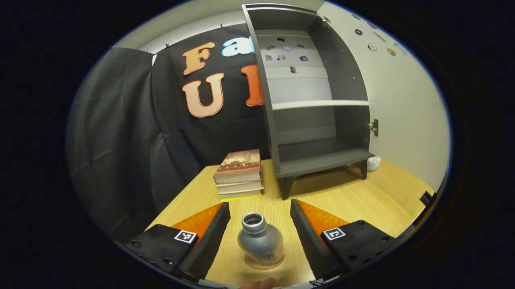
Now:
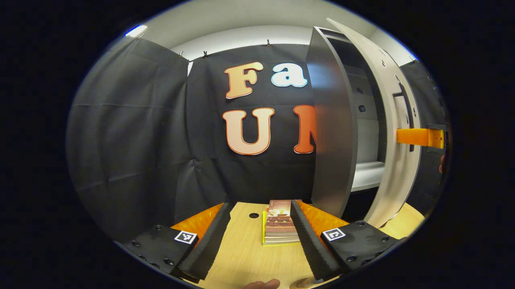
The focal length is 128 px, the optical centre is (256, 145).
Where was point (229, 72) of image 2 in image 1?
[186, 54]
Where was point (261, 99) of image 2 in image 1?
[213, 69]
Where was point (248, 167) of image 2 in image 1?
[210, 128]
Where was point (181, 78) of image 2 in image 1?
[146, 68]
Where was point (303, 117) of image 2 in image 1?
[250, 74]
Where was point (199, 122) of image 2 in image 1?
[164, 99]
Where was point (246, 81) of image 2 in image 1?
[200, 58]
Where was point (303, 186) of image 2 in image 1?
[264, 140]
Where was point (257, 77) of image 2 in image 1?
[210, 53]
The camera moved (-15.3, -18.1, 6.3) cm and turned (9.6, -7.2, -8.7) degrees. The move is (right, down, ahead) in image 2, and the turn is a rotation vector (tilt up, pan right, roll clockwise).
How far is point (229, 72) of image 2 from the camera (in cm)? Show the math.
Same point in image 1: (186, 54)
Lens distortion: too large to triangulate
Depth ≈ 79.6 cm
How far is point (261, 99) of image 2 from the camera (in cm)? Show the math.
Same point in image 1: (213, 69)
Lens distortion: too large to triangulate
Depth ≈ 77.8 cm
